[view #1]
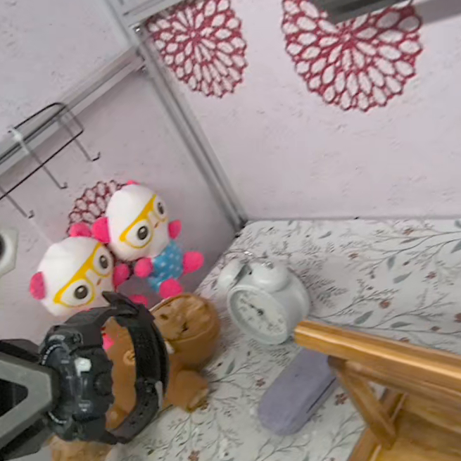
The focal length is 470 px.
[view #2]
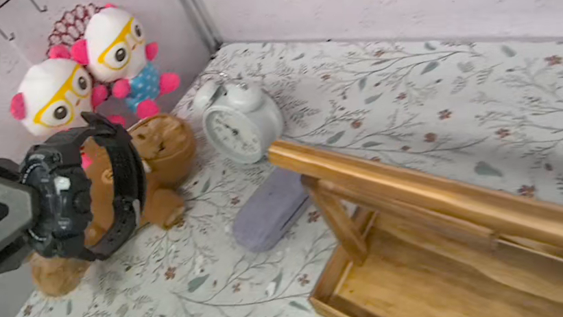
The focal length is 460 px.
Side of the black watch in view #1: left.
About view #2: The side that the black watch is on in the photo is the left.
